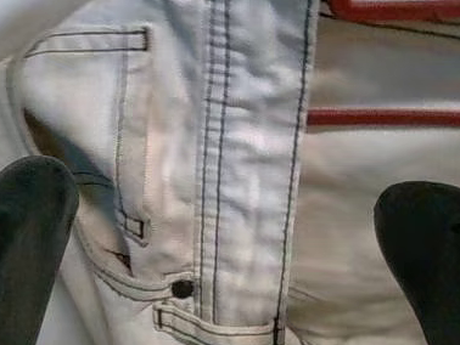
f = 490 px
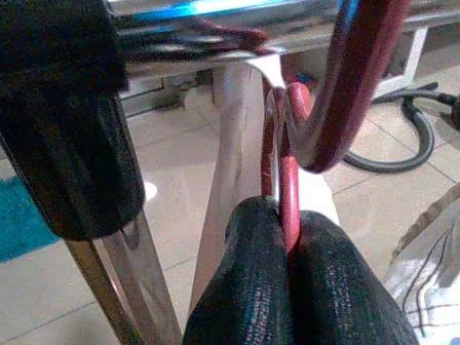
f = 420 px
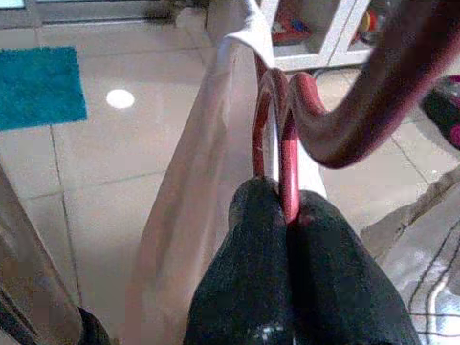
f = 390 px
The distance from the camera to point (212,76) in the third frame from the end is 0.152 meters.
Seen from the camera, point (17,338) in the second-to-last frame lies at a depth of 0.920 meters.
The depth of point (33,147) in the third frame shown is 1.008 meters.
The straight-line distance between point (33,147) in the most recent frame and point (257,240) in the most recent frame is 1.069 meters.
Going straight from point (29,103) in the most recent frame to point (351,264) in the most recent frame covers 1.184 meters.
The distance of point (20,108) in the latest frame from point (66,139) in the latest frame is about 0.170 meters.
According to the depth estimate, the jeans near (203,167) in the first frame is 0.161 meters from the camera.
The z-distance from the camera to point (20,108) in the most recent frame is 1.074 meters.
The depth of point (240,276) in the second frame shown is 0.063 meters.
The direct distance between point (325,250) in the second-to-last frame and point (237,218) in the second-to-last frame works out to 0.020 meters.
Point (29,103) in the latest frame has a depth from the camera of 1.086 meters.
